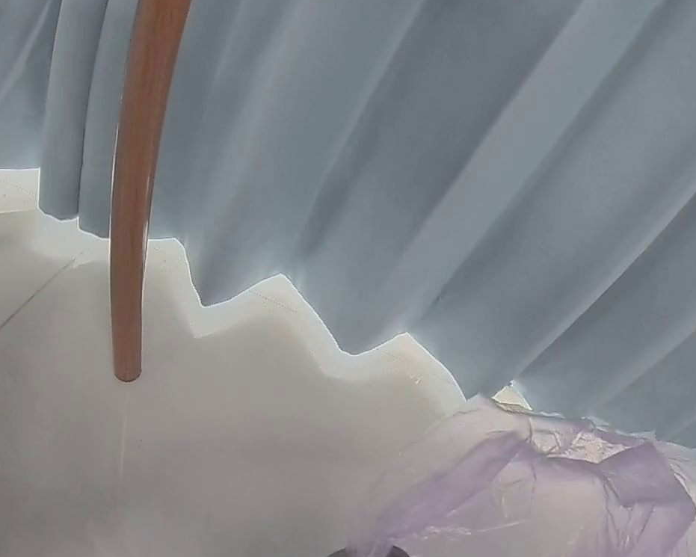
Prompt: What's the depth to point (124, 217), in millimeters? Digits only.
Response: 246

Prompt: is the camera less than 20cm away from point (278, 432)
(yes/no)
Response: no

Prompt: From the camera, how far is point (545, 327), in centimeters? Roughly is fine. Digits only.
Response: 44

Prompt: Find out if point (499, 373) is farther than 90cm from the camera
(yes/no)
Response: no

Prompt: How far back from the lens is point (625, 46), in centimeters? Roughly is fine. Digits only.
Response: 35

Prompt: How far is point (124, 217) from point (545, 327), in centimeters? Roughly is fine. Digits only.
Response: 45

